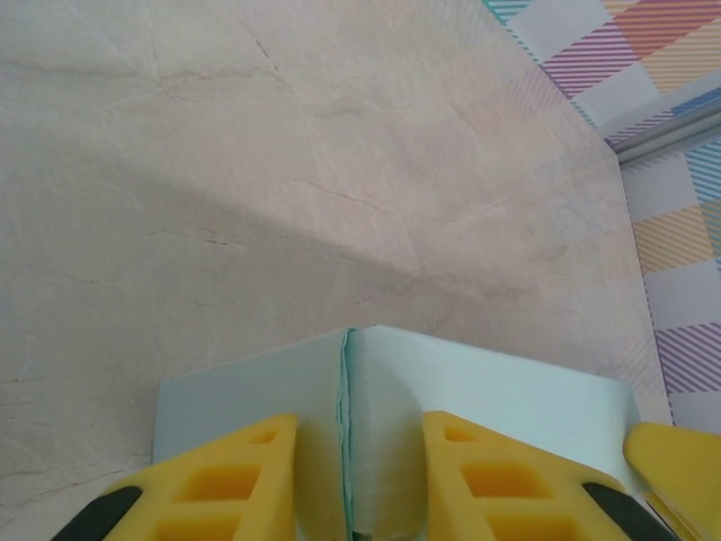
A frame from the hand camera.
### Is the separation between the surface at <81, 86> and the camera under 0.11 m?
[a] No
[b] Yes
[a] No

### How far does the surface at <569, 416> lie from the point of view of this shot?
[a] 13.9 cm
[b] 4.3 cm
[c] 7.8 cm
[a] 13.9 cm

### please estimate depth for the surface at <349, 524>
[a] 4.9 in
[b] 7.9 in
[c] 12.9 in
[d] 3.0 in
[d] 3.0 in

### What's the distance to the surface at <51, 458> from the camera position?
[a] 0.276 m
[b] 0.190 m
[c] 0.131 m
[c] 0.131 m

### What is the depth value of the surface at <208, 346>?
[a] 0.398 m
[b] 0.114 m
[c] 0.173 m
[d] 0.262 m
[c] 0.173 m

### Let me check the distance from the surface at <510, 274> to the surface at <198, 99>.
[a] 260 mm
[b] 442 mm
[a] 260 mm

